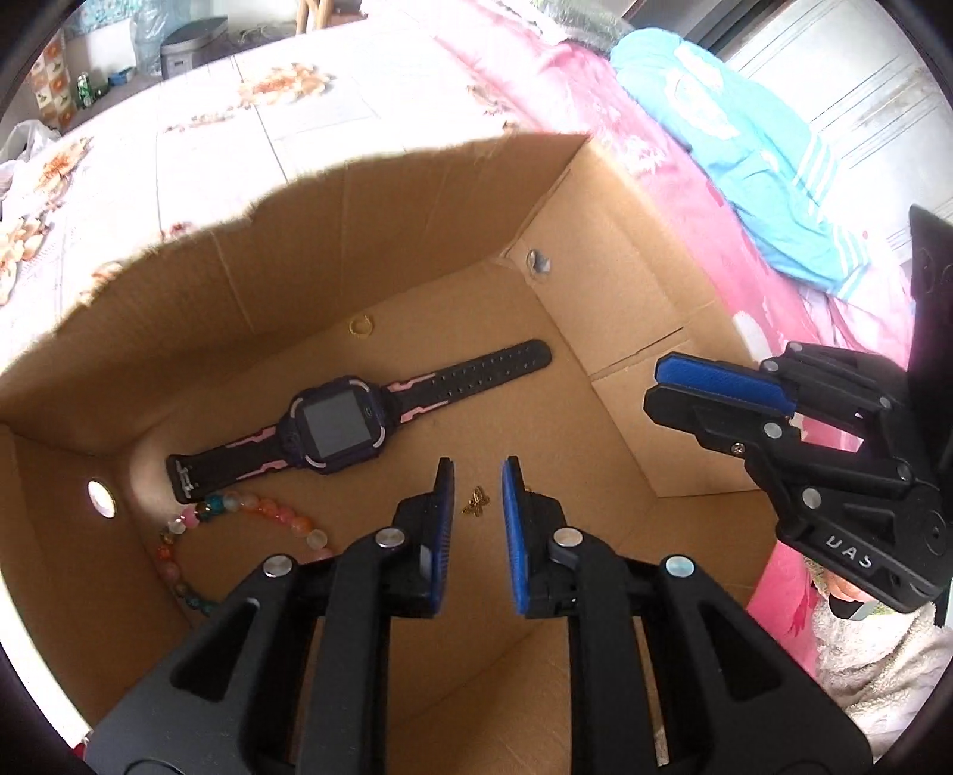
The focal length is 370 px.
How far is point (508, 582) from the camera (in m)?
0.178
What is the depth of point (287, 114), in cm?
21.9
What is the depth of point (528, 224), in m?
0.210
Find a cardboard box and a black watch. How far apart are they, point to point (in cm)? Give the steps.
Cardboard box: at (193, 351), depth ≈ 11.2 cm
Black watch: at (339, 423), depth ≈ 15.9 cm
Gap in the image plane ≈ 5.8 cm
Depth gap = 15.9 - 11.2 = 4.7 cm
Total distance = √(gap in the image plane² + depth gap²) = √(5.8² + 4.7²) = 7.5 cm
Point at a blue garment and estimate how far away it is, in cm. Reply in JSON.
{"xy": [713, 127], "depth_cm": 35.2}
